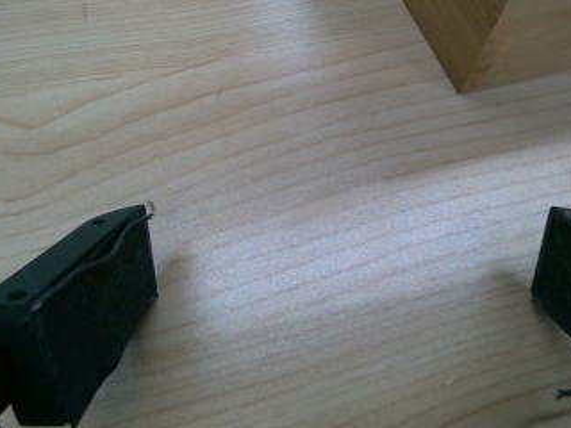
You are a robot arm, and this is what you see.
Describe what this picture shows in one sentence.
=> A close view of a light wood-grain surface, with black gripper fingers at the left and right edges and part of a brown wooden object at the top right.
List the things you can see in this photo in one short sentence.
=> A wooden block or box, two black gripper fingers and a pale wood-grain surface.
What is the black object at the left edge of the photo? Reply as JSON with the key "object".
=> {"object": "gripper finger"}
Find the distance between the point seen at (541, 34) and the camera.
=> 0.103 m
